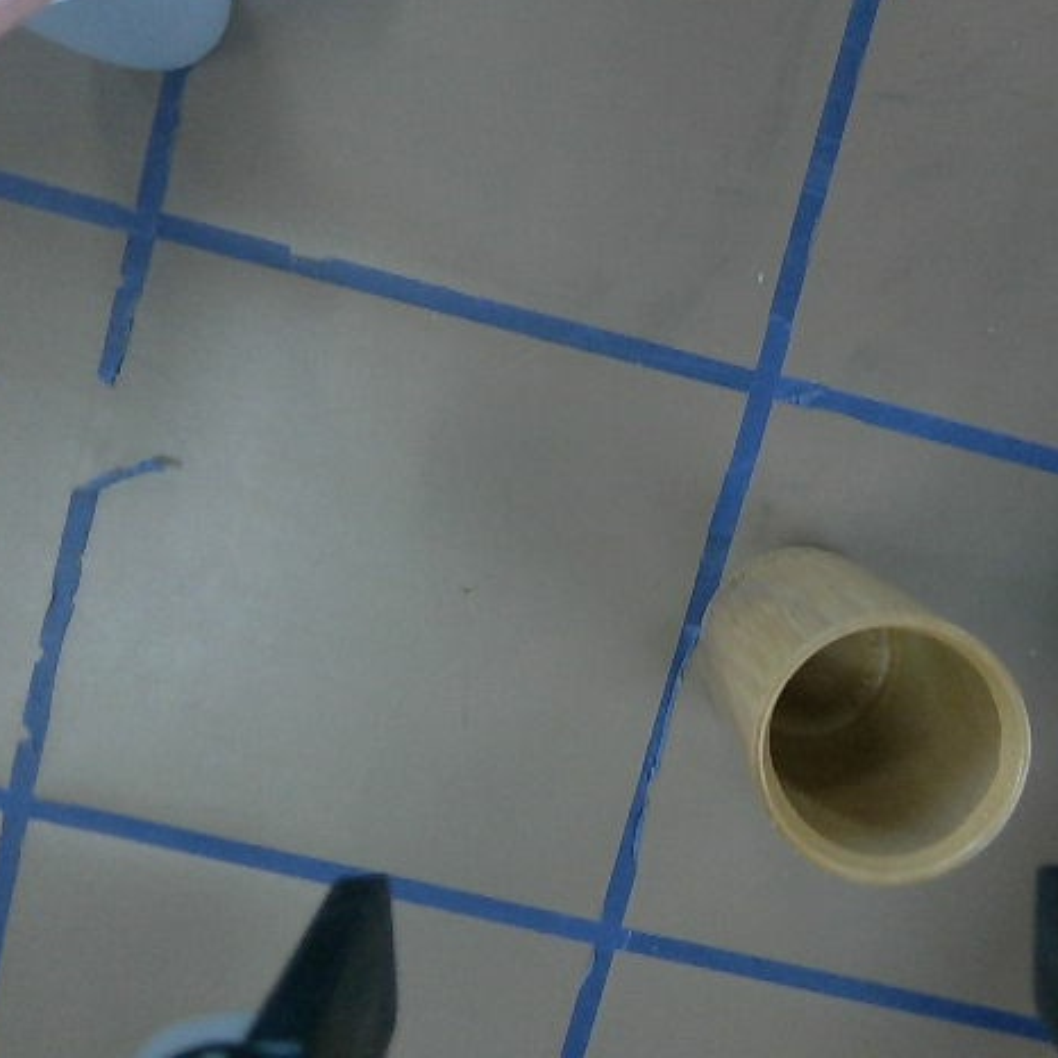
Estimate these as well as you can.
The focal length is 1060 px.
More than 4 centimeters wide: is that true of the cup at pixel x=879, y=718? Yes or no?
Yes
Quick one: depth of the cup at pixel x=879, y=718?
Approx. 16 inches
